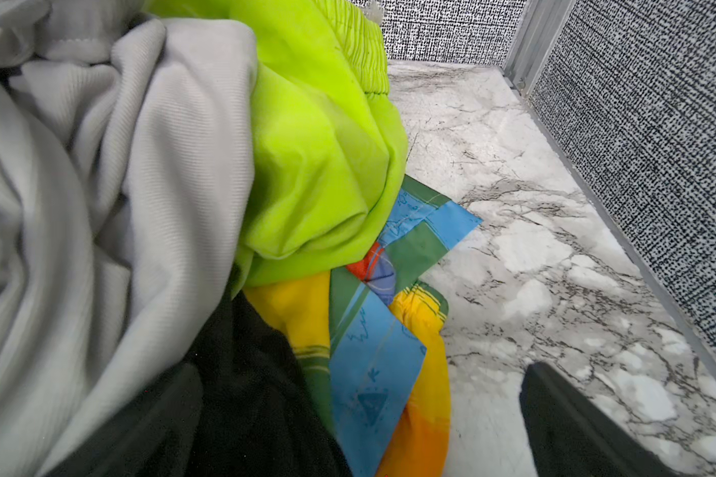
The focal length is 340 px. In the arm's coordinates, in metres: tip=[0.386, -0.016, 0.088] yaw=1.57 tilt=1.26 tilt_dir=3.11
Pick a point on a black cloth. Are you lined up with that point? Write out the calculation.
Black cloth: pixel (266, 456)
Going straight down, the gripper lands at: (342, 445)
Error right in the picture ≈ -0.026 m
Error up in the picture ≈ -0.011 m
Picture right, in the arm's axes = (cos(yaw), sin(yaw)) = (cos(1.57), sin(1.57)) = (0.001, 1.000)
Picture up, in the arm's axes = (-sin(yaw), cos(yaw)) = (-1.000, 0.001)
Move = error right × picture right + error up × picture up = -0.026 × (0.001, 1.000) + (-0.011) × (-1.000, 0.001) = (0.011, -0.026) m
New position = tip + move = (0.386, -0.016) + (0.011, -0.026) = (0.397, -0.042) m
Length of the move = √(0.011² + (-0.026)²) = 0.028 m
Lined up (within 0.02 m)? 0.028 ≥ 0.02, so no
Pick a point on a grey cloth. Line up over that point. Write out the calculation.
Grey cloth: pixel (69, 177)
Going straight down, the gripper lands at: (342, 445)
Error right in the picture ≈ -0.081 m
Error up in the picture ≈ 0.036 m
Picture right, in the arm's axes = (cos(yaw), sin(yaw)) = (cos(1.57), sin(1.57)) = (0.001, 1.000)
Picture up, in the arm's axes = (-sin(yaw), cos(yaw)) = (-1.000, 0.001)
Move = error right × picture right + error up × picture up = -0.081 × (0.001, 1.000) + 0.036 × (-1.000, 0.001) = (-0.036, -0.081) m
New position = tip + move = (0.386, -0.016) + (-0.036, -0.081) = (0.350, -0.097) m
Length of the move = √((-0.036)² + (-0.081)²) = 0.089 m
Lined up already (within 0.02 m)? 0.089 ≥ 0.02, so no
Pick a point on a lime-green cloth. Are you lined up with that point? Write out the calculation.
Lime-green cloth: pixel (327, 129)
Going straight down, the gripper lands at: (342, 445)
Error right in the picture ≈ -0.014 m
Error up in the picture ≈ 0.077 m
Picture right, in the arm's axes = (cos(yaw), sin(yaw)) = (cos(1.57), sin(1.57)) = (0.001, 1.000)
Picture up, in the arm's axes = (-sin(yaw), cos(yaw)) = (-1.000, 0.001)
Move = error right × picture right + error up × picture up = -0.014 × (0.001, 1.000) + 0.077 × (-1.000, 0.001) = (-0.077, -0.014) m
New position = tip + move = (0.386, -0.016) + (-0.077, -0.014) = (0.309, -0.030) m
Length of the move = √((-0.077)² + (-0.014)²) = 0.078 m
Lined up (within 0.02 m)? 0.078 ≥ 0.02, so no
